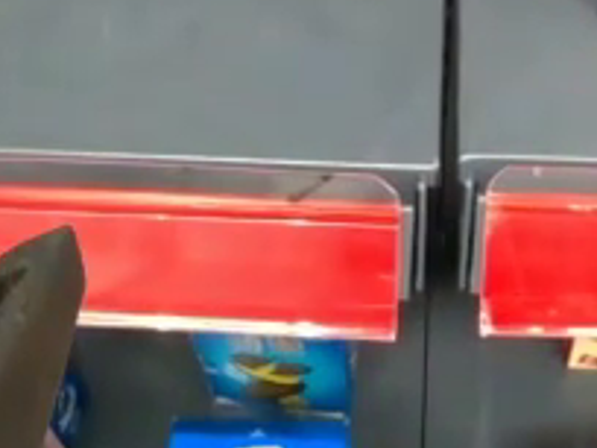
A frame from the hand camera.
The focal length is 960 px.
camera range to the spot at (179, 244): 26 centimetres.
distance camera to the spot at (569, 203): 25 centimetres.
the spot at (455, 364) distance to camera: 66 centimetres.
the spot at (285, 162) depth from viewpoint: 26 centimetres.
the spot at (370, 48) z distance from camera: 28 centimetres.
camera depth of the spot at (554, 106): 26 centimetres.
the spot at (115, 30) distance from lens: 29 centimetres.
